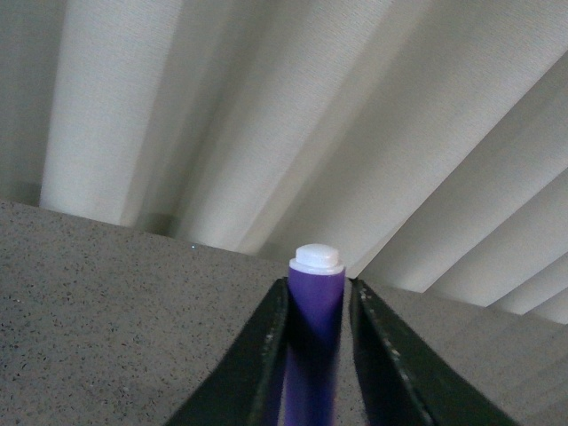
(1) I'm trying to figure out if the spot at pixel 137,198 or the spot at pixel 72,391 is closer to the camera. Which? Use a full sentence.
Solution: Of the spot at pixel 137,198 and the spot at pixel 72,391, nearest the camera position is the spot at pixel 72,391.
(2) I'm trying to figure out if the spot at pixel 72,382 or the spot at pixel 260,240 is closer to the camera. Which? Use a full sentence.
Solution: Of the spot at pixel 72,382 and the spot at pixel 260,240, nearest the camera position is the spot at pixel 72,382.
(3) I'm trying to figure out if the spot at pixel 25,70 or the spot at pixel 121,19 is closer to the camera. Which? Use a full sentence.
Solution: Of the spot at pixel 25,70 and the spot at pixel 121,19, nearest the camera position is the spot at pixel 121,19.
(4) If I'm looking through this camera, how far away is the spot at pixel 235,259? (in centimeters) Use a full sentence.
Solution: The spot at pixel 235,259 appears at a camera distance of 40.4 cm.
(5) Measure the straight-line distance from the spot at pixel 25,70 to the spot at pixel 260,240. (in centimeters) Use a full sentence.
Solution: A straight line from the spot at pixel 25,70 to the spot at pixel 260,240 would be 27.3 cm long.
